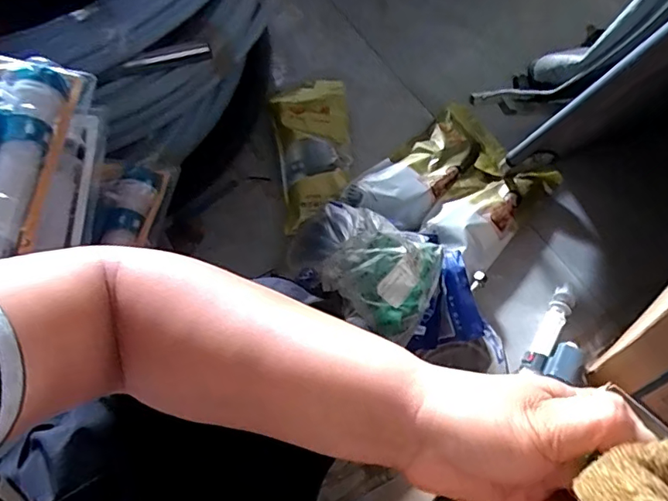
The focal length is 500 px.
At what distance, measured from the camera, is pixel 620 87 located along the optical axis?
646mm

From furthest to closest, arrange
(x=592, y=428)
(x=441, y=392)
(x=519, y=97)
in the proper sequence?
(x=519, y=97) → (x=441, y=392) → (x=592, y=428)

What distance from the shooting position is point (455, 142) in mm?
976

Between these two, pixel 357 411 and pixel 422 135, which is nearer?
pixel 357 411

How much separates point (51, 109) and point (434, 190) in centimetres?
61.6

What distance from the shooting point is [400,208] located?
34.95 inches

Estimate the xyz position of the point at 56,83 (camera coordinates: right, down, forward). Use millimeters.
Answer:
(-252, -153, 489)

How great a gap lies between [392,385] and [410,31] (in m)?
1.41

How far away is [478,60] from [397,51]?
32.8 centimetres

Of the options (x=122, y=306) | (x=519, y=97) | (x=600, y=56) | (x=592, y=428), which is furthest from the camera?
(x=519, y=97)

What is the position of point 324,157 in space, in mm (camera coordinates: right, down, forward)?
(-13, -170, 930)

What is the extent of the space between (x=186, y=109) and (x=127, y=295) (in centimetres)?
56.5

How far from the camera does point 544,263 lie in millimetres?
843

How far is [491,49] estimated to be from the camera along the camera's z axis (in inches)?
63.78

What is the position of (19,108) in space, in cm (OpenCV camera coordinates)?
(-27.6, -12.5, 47.4)

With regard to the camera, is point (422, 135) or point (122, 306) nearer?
point (122, 306)

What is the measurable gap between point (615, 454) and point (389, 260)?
0.49 metres

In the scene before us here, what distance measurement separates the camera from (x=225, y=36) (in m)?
0.81

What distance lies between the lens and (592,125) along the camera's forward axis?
2.433 feet

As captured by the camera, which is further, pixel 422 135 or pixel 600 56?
pixel 422 135

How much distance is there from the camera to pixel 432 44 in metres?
1.51

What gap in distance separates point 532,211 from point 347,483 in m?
0.57

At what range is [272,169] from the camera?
97.8 cm
